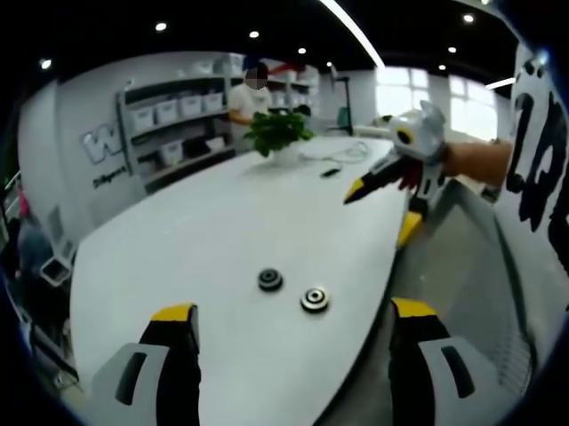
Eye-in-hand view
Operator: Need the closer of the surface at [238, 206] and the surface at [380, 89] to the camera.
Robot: The surface at [238, 206]
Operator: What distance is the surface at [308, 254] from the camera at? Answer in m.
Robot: 0.38m
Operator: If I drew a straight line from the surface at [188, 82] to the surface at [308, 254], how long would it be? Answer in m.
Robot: 2.58m
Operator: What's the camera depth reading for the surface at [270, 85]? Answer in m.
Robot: 2.88m
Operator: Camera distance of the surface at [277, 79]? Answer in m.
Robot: 2.76m
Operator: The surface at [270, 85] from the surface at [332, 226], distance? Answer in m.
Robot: 3.50m
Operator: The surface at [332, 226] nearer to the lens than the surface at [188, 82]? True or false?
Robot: True
